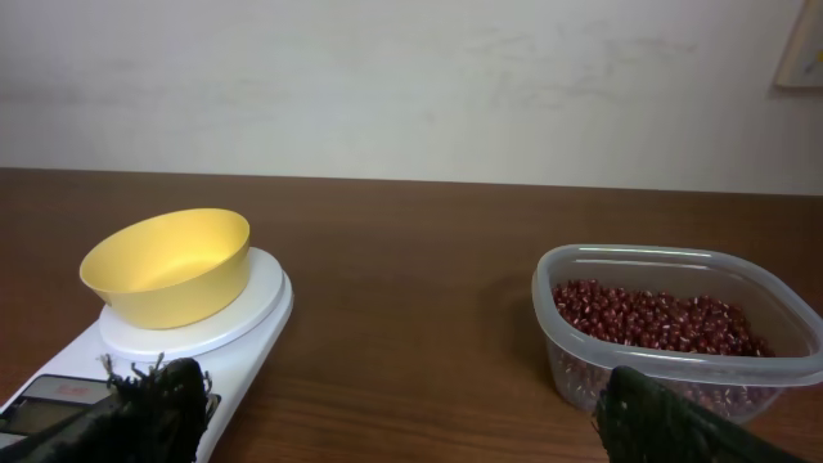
Input: The white scale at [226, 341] — depth (m)?
Output: 0.305
Input: The pale-yellow bowl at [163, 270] — depth (m)?
Output: 0.362
Input: Relative to where the hand is now, is the pale-yellow bowl left or right?
Output: left
Input: The white scale, relative to the gripper: left side or right side?
Output: left
